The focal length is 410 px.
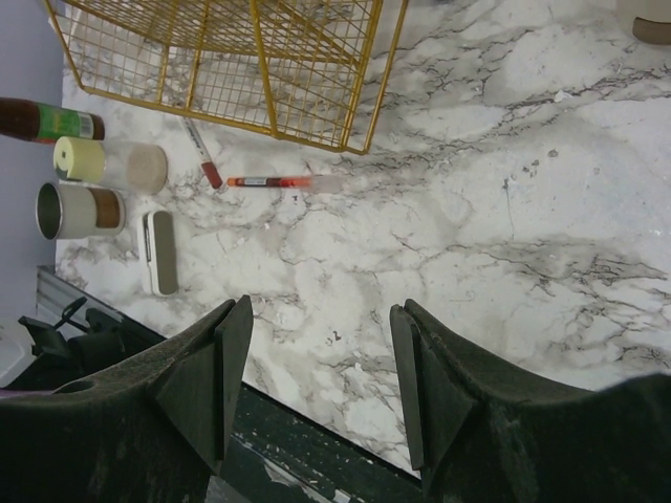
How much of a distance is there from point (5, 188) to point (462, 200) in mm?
744

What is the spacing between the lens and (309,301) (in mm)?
398

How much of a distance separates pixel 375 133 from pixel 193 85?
0.255m

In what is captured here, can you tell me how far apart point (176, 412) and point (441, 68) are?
31.2cm

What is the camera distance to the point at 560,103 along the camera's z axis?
271 millimetres

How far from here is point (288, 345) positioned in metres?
0.417

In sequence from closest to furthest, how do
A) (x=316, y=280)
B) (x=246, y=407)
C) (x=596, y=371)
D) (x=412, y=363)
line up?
(x=412, y=363) → (x=596, y=371) → (x=316, y=280) → (x=246, y=407)

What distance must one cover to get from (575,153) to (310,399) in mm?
310

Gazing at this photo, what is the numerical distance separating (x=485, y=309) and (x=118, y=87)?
56.1 centimetres

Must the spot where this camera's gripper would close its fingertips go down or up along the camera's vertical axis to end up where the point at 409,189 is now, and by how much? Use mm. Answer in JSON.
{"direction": "up", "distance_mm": 73}

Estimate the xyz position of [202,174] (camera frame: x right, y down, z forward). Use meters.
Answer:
(-0.158, -0.093, 0.476)

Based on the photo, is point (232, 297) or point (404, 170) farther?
point (232, 297)

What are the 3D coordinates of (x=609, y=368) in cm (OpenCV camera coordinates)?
(17.6, 7.4, 26.4)

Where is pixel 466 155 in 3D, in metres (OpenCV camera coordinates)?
(0.096, -0.074, 0.307)

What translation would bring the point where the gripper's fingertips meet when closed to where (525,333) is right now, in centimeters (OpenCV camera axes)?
(13.9, 3.7, 14.2)

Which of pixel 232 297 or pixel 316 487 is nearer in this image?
pixel 316 487

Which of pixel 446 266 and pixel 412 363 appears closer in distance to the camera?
pixel 412 363

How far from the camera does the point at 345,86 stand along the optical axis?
361 mm

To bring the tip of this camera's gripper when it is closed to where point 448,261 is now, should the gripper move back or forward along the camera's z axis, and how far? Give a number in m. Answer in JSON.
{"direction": "forward", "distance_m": 0.171}

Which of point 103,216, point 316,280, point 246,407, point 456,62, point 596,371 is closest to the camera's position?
point 596,371

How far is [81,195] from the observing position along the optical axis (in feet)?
1.712

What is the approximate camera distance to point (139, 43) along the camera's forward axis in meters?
0.516

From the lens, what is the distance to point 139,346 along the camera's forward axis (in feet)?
1.843

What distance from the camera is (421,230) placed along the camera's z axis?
1.085 feet

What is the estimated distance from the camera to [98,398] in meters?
0.061

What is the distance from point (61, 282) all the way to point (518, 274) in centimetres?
72.7

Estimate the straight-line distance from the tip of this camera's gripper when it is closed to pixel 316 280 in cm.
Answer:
24.4
